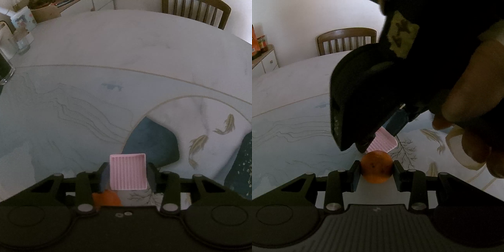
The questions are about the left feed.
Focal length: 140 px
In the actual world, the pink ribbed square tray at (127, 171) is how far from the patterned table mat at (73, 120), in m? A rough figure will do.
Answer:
I'd say 0.12 m.
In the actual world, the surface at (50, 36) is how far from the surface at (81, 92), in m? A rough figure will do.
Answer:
I'd say 0.31 m.
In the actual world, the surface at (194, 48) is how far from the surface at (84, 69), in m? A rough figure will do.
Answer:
I'd say 0.24 m.
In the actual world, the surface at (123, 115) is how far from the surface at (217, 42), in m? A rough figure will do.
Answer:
I'd say 0.32 m.
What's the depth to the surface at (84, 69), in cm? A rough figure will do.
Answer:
Maybe 25 cm.
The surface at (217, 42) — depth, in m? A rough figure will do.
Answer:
I'd say 0.27 m.
